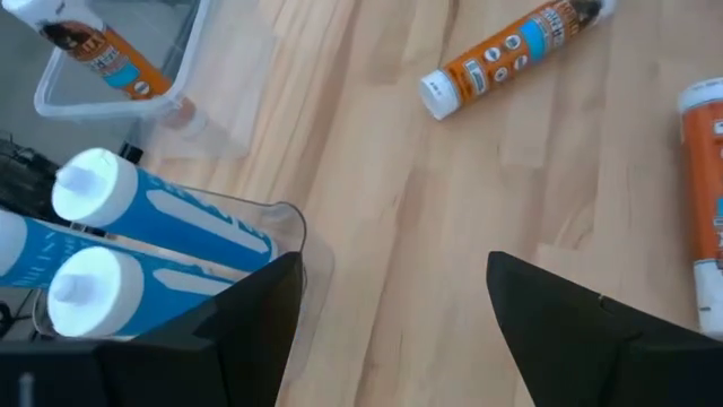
Judging by the photo, are the gripper fingertips left of the blue-and-white tube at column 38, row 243 or right of it?
Right
is the white-capped blue cylinder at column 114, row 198 right of my fingertips? Return a boolean.
False
